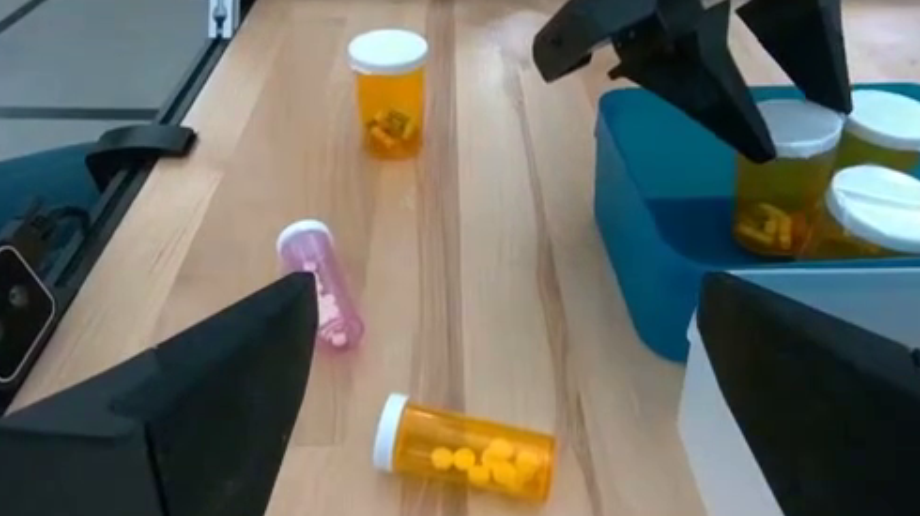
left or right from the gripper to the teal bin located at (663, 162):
Right.
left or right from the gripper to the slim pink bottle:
Left.
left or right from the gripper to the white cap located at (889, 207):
Right.
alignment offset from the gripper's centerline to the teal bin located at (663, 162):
Right: 4.2 inches, down: 1.8 inches.
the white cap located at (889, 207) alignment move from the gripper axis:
Right: 6.4 inches, down: 1.3 inches.
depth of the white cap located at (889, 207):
9.3 inches.
